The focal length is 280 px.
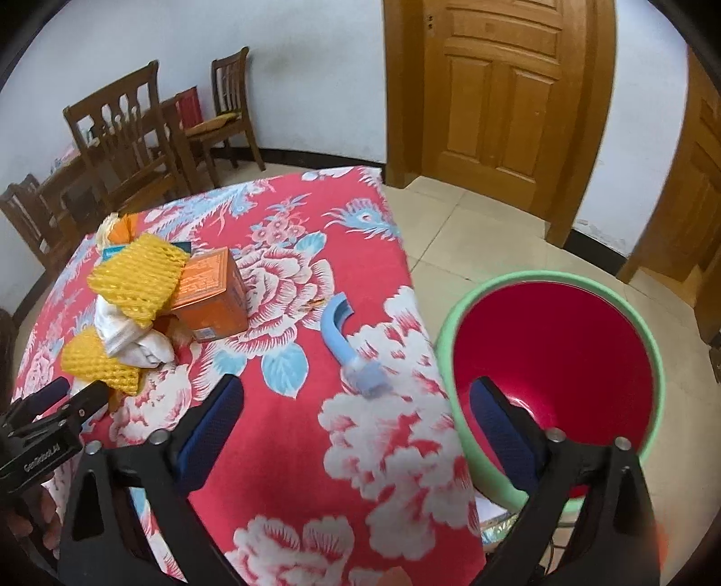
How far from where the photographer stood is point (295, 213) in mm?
294

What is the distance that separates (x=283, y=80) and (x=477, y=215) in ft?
4.466

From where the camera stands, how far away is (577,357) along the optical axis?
269 mm

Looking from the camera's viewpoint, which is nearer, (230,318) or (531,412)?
(230,318)

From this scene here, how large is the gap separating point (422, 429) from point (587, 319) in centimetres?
25.6

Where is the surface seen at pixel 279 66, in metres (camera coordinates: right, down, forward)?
(-0.467, -1.372, 1.154)

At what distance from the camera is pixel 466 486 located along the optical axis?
11.9cm

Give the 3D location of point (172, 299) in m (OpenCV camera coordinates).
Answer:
(-0.126, 0.001, 0.157)

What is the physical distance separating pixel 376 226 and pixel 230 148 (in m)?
2.103

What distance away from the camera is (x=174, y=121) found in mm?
890

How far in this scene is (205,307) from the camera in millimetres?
164

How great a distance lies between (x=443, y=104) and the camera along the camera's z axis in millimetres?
1113

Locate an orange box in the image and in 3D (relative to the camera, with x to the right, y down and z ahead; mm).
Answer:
(211, 293), at (-94, -3, 160)

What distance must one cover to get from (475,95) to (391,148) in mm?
526

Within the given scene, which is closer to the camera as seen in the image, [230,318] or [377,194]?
[230,318]

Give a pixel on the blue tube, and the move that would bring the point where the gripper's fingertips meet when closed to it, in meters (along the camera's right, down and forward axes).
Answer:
(335,338), offset (-0.015, -0.012, 0.040)

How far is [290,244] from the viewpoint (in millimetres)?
257

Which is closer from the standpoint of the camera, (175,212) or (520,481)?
(520,481)

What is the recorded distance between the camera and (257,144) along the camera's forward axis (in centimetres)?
170.1
